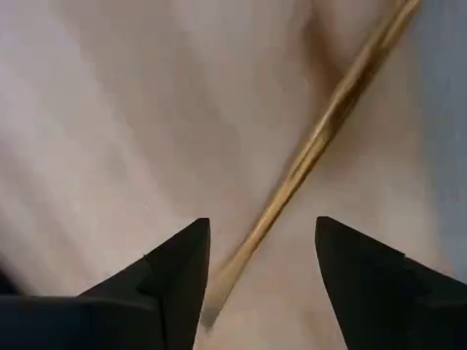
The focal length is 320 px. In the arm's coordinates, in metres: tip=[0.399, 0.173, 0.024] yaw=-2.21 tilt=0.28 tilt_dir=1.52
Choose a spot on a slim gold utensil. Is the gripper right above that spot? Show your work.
Slim gold utensil: at (373, 54)
Going straight down, the gripper lands at: (275, 200)
Offset right in the picture ≈ 0.028 m
Offset up in the picture ≈ 0.057 m
Picture right, in the arm's axes = (cos(yaw), sin(yaw)) = (cos(-2.21), sin(-2.21)) = (-0.597, -0.803)
Picture up, in the arm's axes = (-sin(yaw), cos(yaw)) = (0.803, -0.597)
Move = offset right · picture right + offset up · picture up = 0.028 · (-0.597, -0.803) + 0.057 · (0.803, -0.597) = (0.029, -0.057) m
Target = tip + move = (0.399, 0.173) + (0.029, -0.057) = (0.428, 0.116) m
Length of the move = √(0.029² + (-0.057)²) = 0.064 m
Lined up (within 0.02 m)? 0.064 ≥ 0.02, so no
